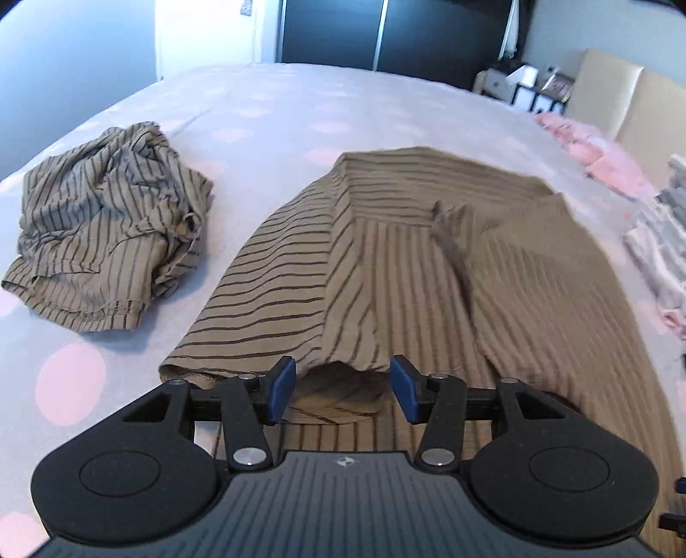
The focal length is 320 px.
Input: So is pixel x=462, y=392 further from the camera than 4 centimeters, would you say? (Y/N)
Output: Y
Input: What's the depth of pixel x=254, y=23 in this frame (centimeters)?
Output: about 157.7 centimeters
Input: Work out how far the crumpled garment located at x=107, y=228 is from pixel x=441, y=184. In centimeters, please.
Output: about 37.9 centimeters
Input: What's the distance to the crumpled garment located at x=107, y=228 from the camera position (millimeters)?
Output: about 251 millimeters
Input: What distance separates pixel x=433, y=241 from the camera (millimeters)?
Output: about 301 millimeters
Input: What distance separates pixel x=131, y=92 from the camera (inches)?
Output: about 60.1 inches
